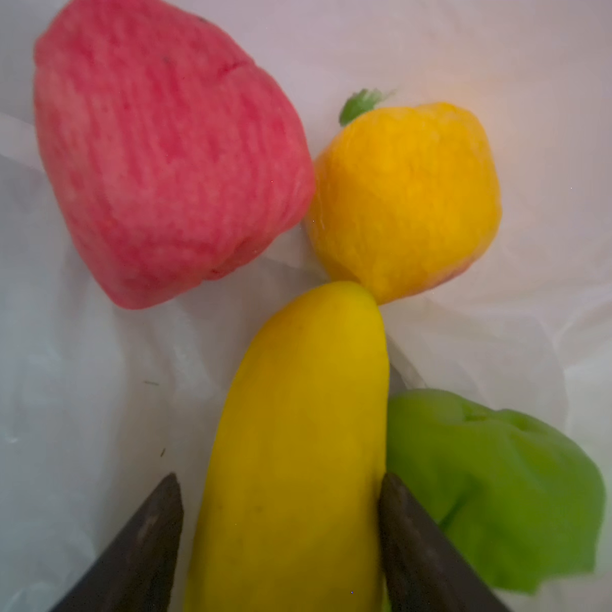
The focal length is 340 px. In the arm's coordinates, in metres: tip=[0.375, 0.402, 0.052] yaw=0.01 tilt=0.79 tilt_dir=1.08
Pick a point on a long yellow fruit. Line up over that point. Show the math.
Long yellow fruit: at (286, 542)
Where the gripper would land: (273, 494)
Gap right in the picture ≈ -0.008 m (as if seen from straight overhead; perspective puts the point's pixel right of the landing spot)
Gap up in the picture ≈ -0.002 m
Picture right, in the arm's axes = (cos(yaw), sin(yaw)) = (cos(0.01), sin(0.01)) = (1.000, 0.010)
Picture up, in the arm's axes = (-sin(yaw), cos(yaw)) = (-0.010, 1.000)
Move = gap right × picture right + gap up × picture up = -0.008 × (1.000, 0.010) + (-0.002) × (-0.010, 1.000) = (-0.008, -0.002) m
Goal = tip + move = (0.375, 0.402) + (-0.008, -0.002) = (0.367, 0.400) m
Distance to move = √((-0.008)² + (-0.002)²) = 0.008 m
Lined up already (within 0.02 m)? 0.008 < 0.02, so yes
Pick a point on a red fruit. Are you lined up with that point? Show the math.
Red fruit: at (170, 134)
Where the gripper would land: (273, 494)
Gap right in the picture ≈ -0.037 m
Gap up in the picture ≈ 0.071 m
Picture right, in the arm's axes = (cos(yaw), sin(yaw)) = (cos(0.01), sin(0.01)) = (1.000, 0.010)
Picture up, in the arm's axes = (-sin(yaw), cos(yaw)) = (-0.010, 1.000)
Move = gap right × picture right + gap up × picture up = -0.037 × (1.000, 0.010) + 0.071 × (-0.010, 1.000) = (-0.038, 0.071) m
Goal = tip + move = (0.375, 0.402) + (-0.038, 0.071) = (0.337, 0.473) m
Distance to move = √((-0.038)² + 0.071²) = 0.081 m
Lined up (within 0.02 m)? 0.081 ≥ 0.02, so no
